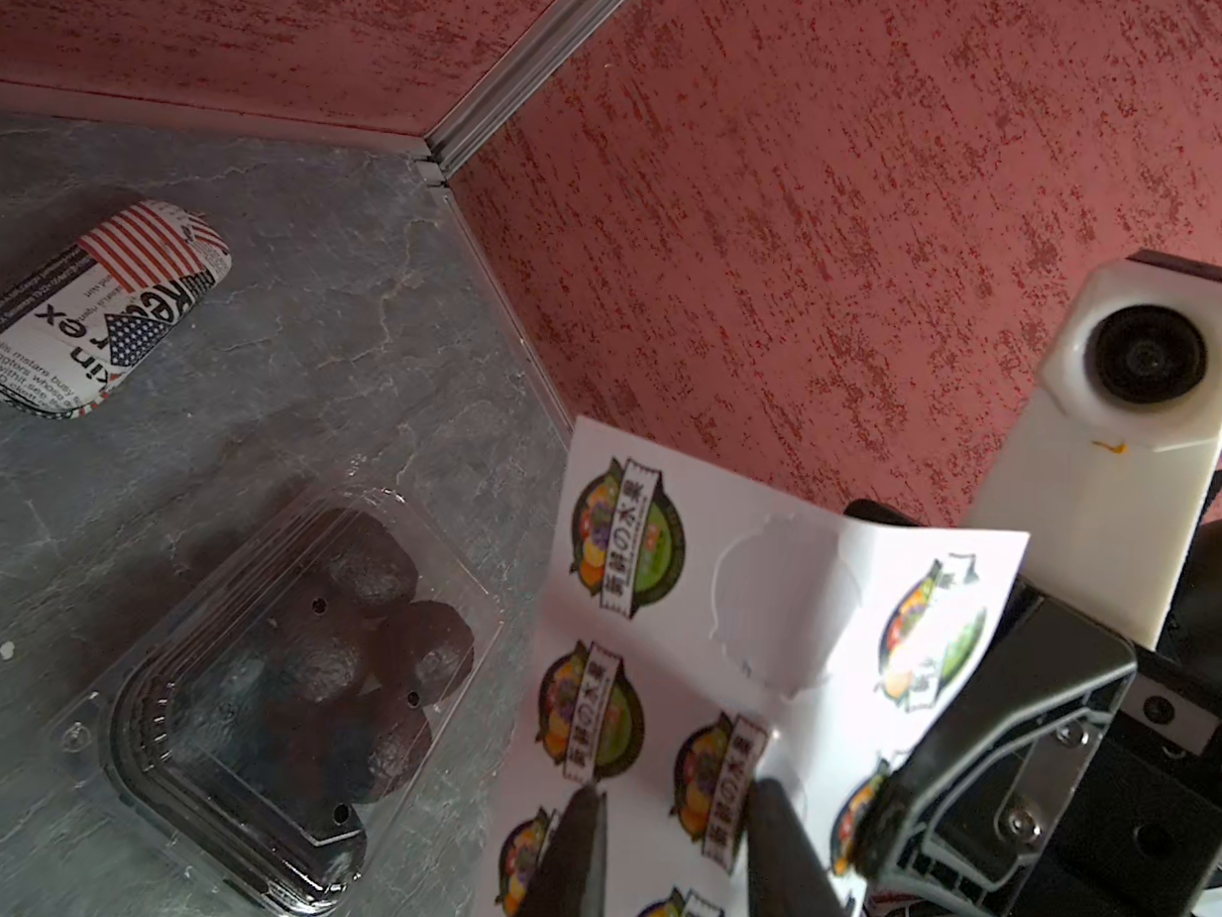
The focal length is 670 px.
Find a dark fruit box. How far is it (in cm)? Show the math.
Location: (259, 728)
Opposite edges: (196, 590), (403, 808)
Span in pixels = √((403 − 196)² + (808 − 590)²) = 301 px
Actual span ≈ 14.6 cm
Depth = focal length × actual span ÷ span in pixels = 670 × 14.6 ÷ 301 = 32.5 cm
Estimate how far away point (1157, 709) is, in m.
0.154
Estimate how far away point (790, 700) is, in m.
0.084
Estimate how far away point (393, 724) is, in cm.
36.2
